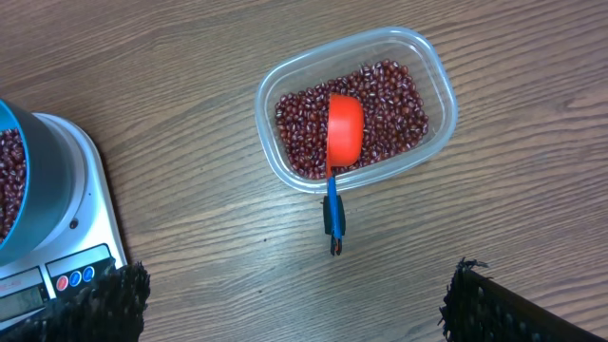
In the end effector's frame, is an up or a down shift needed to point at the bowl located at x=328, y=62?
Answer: up
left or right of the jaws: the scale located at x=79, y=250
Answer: left
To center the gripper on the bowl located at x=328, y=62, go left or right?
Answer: right
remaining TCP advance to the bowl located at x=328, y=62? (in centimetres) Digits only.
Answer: 21.4
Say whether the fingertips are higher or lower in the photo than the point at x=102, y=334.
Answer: higher
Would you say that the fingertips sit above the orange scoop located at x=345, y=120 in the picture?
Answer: no
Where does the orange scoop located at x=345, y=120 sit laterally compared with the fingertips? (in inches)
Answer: right 1.4
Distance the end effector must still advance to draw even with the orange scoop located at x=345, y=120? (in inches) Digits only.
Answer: 6.8
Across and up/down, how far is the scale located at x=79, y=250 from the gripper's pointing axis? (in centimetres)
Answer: left 22.3 / down 12.9
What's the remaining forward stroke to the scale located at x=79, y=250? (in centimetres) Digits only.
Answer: 17.1
